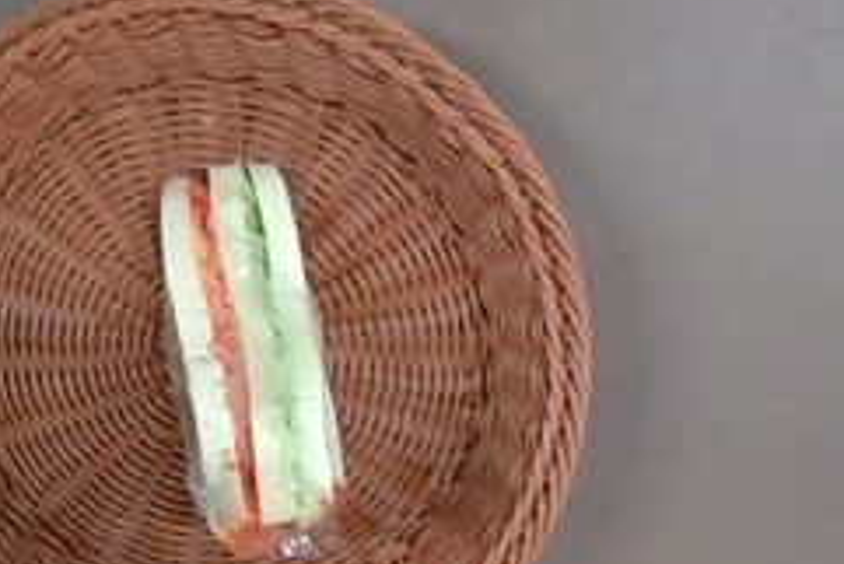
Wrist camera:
(1) Is it false that the sandwich sits left of the photo's centre?
Solution: No
(2) If a claw at its widest opening fit the round reddish-brown basket at pixel (5, 373) with no room to spare, could it pick up the sandwich?
Solution: Yes
